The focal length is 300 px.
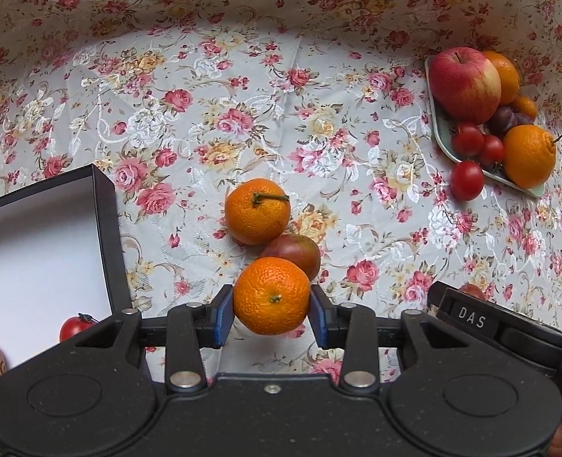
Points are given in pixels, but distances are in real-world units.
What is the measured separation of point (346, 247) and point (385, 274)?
0.120ft

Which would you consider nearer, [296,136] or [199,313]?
[199,313]

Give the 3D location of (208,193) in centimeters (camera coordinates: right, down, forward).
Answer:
(-5.2, -2.5, 20.6)

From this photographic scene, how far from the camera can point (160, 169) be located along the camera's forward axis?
20.4cm

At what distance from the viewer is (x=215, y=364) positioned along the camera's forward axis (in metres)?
0.180

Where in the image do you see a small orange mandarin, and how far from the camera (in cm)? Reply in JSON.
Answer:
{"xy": [271, 295], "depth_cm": 12.8}

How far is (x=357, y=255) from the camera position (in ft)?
0.688

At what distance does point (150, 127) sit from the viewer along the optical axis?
0.211m

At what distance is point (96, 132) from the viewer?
205 mm

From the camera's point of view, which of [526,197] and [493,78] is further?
[526,197]

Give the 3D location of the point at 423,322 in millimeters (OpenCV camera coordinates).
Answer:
(48, 31, 87)

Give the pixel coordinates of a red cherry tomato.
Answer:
(74, 327)

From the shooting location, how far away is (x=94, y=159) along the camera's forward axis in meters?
0.199

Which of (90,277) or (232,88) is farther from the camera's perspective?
(232,88)

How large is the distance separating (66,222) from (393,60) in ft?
1.118

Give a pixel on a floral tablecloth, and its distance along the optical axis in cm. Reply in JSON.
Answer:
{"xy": [271, 95], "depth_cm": 23.0}

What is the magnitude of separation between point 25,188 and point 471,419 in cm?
24.7

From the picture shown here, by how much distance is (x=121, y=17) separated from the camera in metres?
0.223

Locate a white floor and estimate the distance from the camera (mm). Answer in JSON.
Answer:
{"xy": [46, 265], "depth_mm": 173}

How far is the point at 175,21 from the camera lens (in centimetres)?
24.3

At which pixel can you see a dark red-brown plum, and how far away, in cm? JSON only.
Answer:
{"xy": [297, 251], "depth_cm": 17.8}

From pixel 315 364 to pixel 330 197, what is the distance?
12.0cm
